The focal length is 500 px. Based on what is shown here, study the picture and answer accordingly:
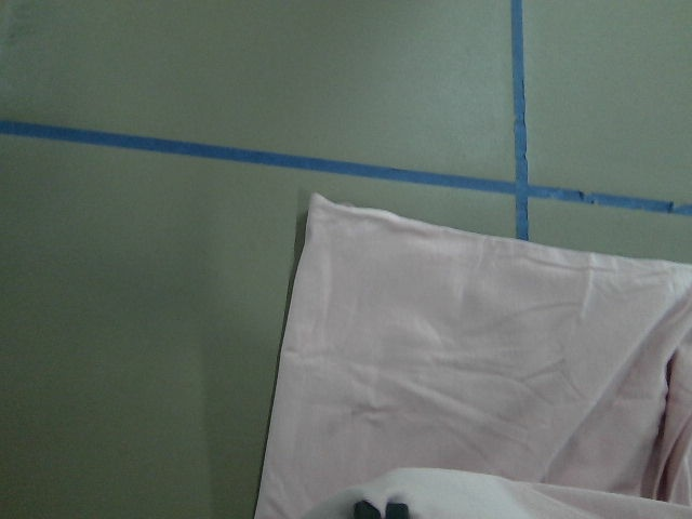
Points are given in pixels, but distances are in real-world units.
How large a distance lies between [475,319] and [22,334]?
30.3cm

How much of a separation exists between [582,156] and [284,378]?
290 mm

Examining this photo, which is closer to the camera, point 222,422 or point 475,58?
point 222,422

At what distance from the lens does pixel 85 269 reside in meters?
0.34

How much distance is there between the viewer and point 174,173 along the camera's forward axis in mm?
359

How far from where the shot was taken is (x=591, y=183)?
39.8 centimetres

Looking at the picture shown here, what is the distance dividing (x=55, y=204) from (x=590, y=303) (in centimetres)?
38.9

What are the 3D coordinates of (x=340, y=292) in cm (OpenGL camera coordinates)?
(-0.5, -2.1, -35.1)

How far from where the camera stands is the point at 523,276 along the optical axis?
0.37 metres

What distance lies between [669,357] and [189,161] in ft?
1.25

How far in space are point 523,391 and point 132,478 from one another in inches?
10.35

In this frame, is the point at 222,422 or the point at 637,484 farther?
the point at 637,484

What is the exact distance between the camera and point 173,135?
366 millimetres

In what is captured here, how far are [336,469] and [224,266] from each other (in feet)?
0.51

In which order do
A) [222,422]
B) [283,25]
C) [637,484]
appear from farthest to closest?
[283,25]
[637,484]
[222,422]

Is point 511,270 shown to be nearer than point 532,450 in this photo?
No

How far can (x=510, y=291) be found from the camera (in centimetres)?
36.9

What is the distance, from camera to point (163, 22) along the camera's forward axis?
1.267 feet

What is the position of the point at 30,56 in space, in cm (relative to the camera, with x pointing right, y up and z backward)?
(-23.2, 15.1, -36.7)

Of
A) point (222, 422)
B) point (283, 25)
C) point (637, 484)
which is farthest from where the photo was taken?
point (283, 25)

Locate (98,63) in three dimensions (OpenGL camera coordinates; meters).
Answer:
(-0.184, 0.148, -0.372)

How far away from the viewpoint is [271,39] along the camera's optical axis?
0.39 m

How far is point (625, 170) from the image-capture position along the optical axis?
40.5cm
